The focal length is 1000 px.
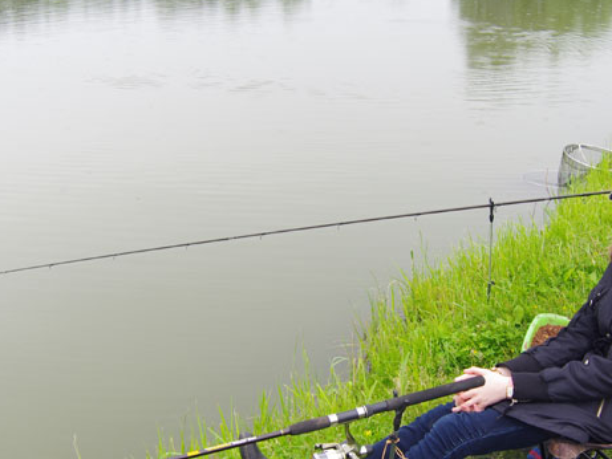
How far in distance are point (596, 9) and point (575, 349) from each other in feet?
75.0

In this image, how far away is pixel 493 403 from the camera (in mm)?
3156

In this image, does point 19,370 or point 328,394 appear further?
point 19,370

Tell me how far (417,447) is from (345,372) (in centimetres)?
290

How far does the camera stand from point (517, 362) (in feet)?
11.2

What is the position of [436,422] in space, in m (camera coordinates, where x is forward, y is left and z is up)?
(3.31, -0.44, -0.65)

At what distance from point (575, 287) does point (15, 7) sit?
24.8 meters

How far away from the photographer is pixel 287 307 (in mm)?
7218

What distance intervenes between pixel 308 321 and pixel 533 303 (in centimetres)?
211

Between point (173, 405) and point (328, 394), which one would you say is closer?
point (328, 394)

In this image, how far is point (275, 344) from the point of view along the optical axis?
6661mm

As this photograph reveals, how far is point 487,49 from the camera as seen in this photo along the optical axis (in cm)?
1864

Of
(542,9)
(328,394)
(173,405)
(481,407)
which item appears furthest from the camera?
(542,9)

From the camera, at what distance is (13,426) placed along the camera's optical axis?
5.89 m

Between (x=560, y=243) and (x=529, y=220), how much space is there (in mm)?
2445

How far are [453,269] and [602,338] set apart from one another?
3059 millimetres

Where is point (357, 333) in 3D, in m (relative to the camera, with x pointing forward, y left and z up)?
(6.66, -0.35, -0.70)

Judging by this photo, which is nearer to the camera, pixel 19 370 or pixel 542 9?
pixel 19 370

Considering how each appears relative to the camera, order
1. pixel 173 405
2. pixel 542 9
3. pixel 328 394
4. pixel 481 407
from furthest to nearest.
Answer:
1. pixel 542 9
2. pixel 173 405
3. pixel 328 394
4. pixel 481 407

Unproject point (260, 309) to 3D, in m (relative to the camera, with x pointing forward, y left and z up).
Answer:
(7.20, 0.32, -0.58)

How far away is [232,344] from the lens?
6.70 meters

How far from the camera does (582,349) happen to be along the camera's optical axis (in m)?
3.47

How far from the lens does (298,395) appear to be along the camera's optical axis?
17.5 feet
